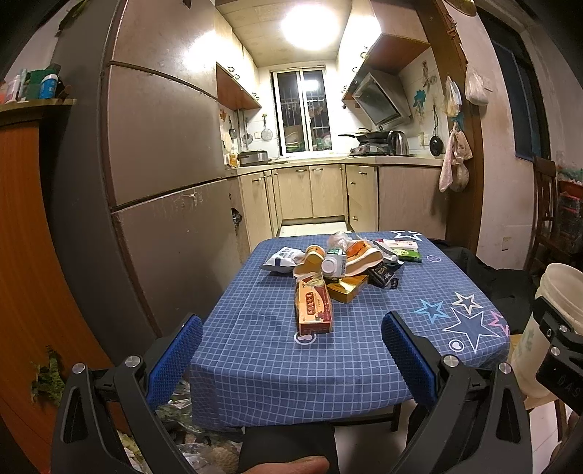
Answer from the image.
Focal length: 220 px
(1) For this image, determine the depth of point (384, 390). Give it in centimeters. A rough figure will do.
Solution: 23 cm.
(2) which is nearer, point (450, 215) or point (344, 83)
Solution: Point (450, 215).
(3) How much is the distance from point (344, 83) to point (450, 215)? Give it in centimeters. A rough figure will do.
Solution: 215 cm.
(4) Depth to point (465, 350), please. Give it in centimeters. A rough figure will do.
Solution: 24 cm.
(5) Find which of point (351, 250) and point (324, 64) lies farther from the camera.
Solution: Point (324, 64).
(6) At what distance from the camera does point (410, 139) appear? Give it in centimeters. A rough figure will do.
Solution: 161 cm.
